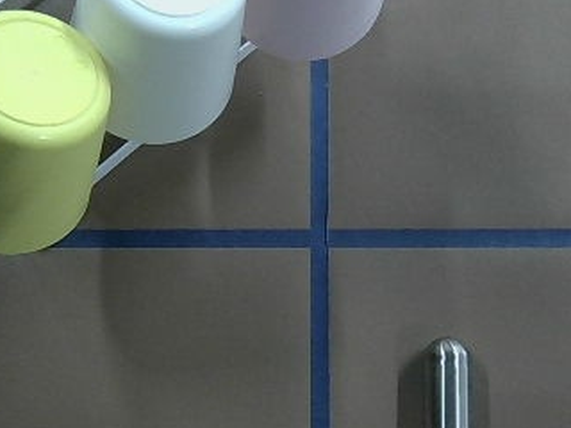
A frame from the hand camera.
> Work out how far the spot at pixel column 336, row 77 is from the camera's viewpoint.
454 mm
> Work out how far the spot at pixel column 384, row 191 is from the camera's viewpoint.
445 mm
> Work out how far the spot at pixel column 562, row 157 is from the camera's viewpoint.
447 mm
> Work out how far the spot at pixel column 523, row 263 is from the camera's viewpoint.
439 mm
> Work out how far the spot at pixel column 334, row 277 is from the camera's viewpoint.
439 mm
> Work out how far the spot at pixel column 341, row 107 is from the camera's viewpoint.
452 mm
